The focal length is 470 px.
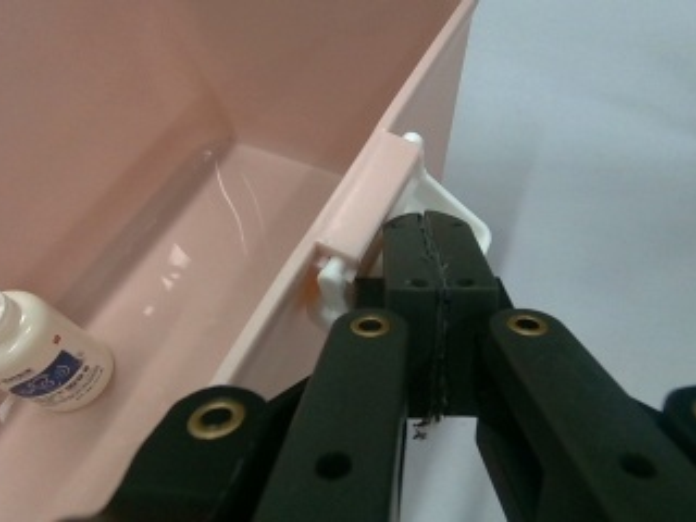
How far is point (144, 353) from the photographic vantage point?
0.708ft

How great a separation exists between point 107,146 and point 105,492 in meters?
0.15

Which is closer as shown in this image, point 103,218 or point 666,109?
point 103,218

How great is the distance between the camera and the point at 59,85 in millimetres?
203

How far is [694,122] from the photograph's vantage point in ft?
0.90

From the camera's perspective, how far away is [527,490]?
6.5 cm

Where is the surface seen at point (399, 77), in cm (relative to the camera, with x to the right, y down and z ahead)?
(2.2, -7.7, 19.7)

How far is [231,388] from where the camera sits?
67mm

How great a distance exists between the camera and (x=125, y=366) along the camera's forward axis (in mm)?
213

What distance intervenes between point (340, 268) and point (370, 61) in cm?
14.8

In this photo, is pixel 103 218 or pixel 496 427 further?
pixel 103 218

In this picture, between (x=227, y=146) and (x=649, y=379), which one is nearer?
(x=649, y=379)

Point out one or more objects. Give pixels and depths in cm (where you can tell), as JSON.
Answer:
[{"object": "small white bottle", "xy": [22, 346], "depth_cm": 16.5}, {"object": "white latch", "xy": [462, 214]}]

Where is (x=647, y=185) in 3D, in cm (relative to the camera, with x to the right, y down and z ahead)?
(16.8, -4.2, 24.9)

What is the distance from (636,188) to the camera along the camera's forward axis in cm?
24.9

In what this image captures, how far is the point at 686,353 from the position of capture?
19.6 cm

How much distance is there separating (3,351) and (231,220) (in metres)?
0.12

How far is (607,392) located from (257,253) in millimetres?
201
